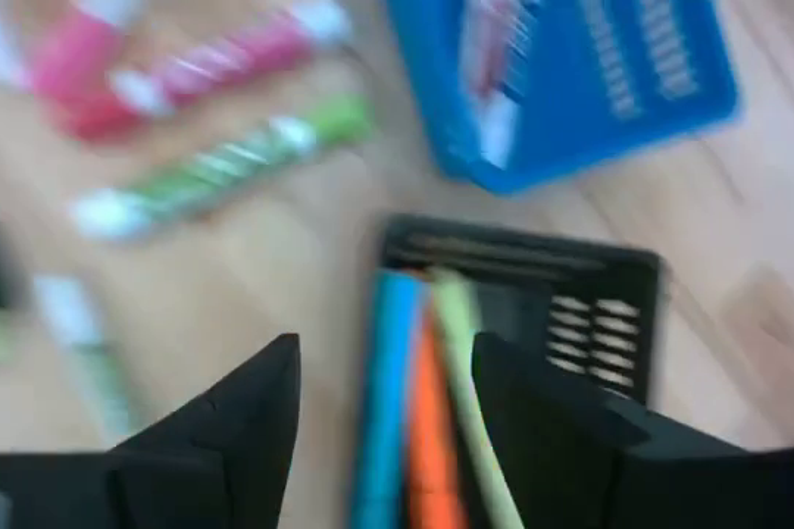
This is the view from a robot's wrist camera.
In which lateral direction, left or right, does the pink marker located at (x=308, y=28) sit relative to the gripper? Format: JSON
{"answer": "left"}

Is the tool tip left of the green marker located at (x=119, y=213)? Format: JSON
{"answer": false}

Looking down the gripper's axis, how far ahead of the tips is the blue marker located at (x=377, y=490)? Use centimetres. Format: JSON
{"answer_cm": 5.3}

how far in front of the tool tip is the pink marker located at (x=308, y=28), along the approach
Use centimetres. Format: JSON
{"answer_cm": 12.4}

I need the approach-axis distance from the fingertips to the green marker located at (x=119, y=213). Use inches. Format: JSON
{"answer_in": 3.3}

